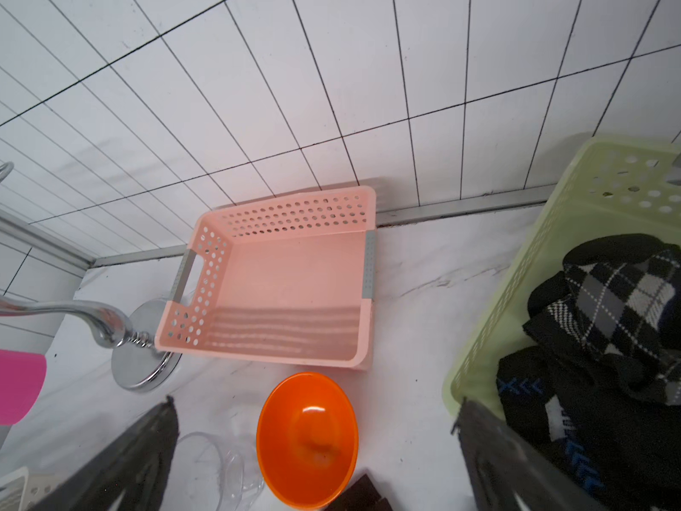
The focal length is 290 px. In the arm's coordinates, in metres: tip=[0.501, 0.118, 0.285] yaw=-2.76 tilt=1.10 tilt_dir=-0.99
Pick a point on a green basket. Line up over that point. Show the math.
Green basket: pixel (612, 196)
Where the gripper would land: (407, 449)
Error right in the image ≈ 0.254 m
Error up in the image ≈ 0.213 m
Image right, in the arm's axes = (cos(yaw), sin(yaw)) = (cos(-2.76), sin(-2.76)) = (-0.928, -0.372)
Image up, in the arm's axes = (-sin(yaw), cos(yaw)) = (0.372, -0.928)
Move = error right × image right + error up × image up = 0.254 × (-0.928, -0.372) + 0.213 × (0.372, -0.928) = (-0.156, -0.292) m
Goal = tip + move = (0.501, 0.118) + (-0.156, -0.292) = (0.345, -0.174) m
Length of the move = √((-0.156)² + (-0.292)²) = 0.331 m
Lined up to begin with (within 0.02 m)? 0.331 ≥ 0.02, so no
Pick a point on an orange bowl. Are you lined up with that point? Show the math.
Orange bowl: pixel (308, 430)
Where the gripper would land: (407, 449)
Error right in the image ≈ -0.104 m
Error up in the image ≈ 0.017 m
Image right, in the arm's axes = (cos(yaw), sin(yaw)) = (cos(-2.76), sin(-2.76)) = (-0.928, -0.372)
Image up, in the arm's axes = (-sin(yaw), cos(yaw)) = (0.372, -0.928)
Move = error right × image right + error up × image up = -0.104 × (-0.928, -0.372) + 0.017 × (0.372, -0.928) = (0.103, 0.023) m
Goal = tip + move = (0.501, 0.118) + (0.103, 0.023) = (0.604, 0.141) m
Length of the move = √(0.103² + 0.023²) = 0.106 m
Lined up (within 0.02 m)? 0.106 ≥ 0.02, so no
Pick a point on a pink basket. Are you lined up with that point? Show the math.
Pink basket: pixel (280, 304)
Where the gripper would land: (407, 449)
Error right in the image ≈ -0.157 m
Error up in the image ≈ 0.174 m
Image right, in the arm's axes = (cos(yaw), sin(yaw)) = (cos(-2.76), sin(-2.76)) = (-0.928, -0.372)
Image up, in the arm's axes = (-sin(yaw), cos(yaw)) = (0.372, -0.928)
Move = error right × image right + error up × image up = -0.157 × (-0.928, -0.372) + 0.174 × (0.372, -0.928) = (0.210, -0.103) m
Goal = tip + move = (0.501, 0.118) + (0.210, -0.103) = (0.711, 0.015) m
Length of the move = √(0.210² + (-0.103)²) = 0.234 m
Lined up (within 0.02 m)? 0.234 ≥ 0.02, so no
